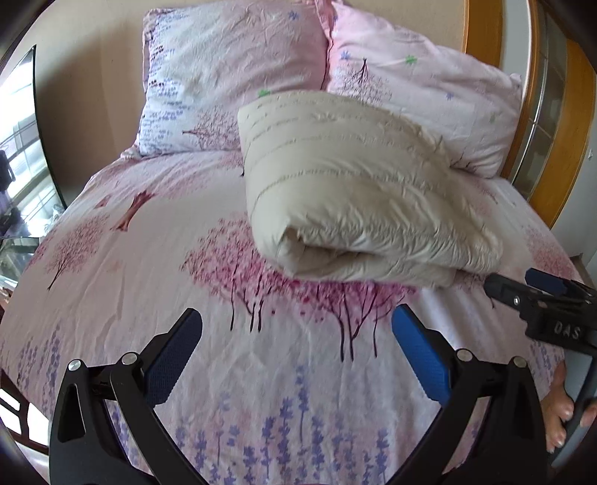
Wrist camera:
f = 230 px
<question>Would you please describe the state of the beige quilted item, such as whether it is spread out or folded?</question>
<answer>It is folded into a thick bundle.</answer>
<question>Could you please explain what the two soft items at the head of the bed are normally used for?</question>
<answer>They are pillows, normally used to support the head while resting or sleeping.</answer>
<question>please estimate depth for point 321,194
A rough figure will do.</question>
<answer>Approximately 13 centimetres</answer>
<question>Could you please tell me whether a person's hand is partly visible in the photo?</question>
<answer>Yes, at the right edge.</answer>
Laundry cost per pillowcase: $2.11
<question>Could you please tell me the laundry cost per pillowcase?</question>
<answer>$2.11 per pillowcase</answer>
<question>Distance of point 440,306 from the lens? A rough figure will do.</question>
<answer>Approximately 18 centimetres</answer>
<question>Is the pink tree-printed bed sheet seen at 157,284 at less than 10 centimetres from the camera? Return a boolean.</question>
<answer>False</answer>
